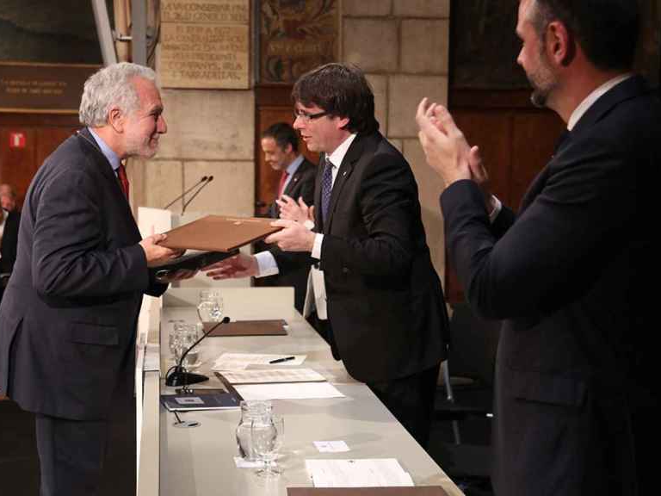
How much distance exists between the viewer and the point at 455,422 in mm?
3979

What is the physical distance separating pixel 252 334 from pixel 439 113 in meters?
2.21

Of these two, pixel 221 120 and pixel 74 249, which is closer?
pixel 74 249

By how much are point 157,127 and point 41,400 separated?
86cm

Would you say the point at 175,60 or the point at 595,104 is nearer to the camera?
the point at 595,104

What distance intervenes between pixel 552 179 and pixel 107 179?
1.48 m

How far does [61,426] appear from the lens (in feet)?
8.41

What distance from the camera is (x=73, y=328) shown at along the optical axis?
2.52 metres

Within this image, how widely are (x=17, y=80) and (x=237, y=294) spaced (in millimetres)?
9948

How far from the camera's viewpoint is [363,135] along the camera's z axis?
2.90 meters

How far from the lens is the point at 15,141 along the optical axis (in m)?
13.0

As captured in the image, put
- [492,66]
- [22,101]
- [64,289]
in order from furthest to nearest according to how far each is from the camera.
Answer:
[22,101]
[492,66]
[64,289]

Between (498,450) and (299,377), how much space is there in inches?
53.4

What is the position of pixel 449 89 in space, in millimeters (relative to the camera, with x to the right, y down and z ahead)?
(945, -1254, 7339)

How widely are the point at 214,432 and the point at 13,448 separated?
3273 millimetres

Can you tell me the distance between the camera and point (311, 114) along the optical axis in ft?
9.46

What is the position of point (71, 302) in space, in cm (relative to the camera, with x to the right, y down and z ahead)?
(-72, 15, 252)

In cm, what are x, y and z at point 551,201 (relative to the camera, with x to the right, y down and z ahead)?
(34, -7, 143)

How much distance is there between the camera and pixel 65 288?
2.42 meters

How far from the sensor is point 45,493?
8.51ft

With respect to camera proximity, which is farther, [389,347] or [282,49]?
[282,49]

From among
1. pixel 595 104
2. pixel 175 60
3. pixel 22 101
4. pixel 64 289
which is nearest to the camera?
pixel 595 104

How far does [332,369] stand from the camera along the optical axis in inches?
122
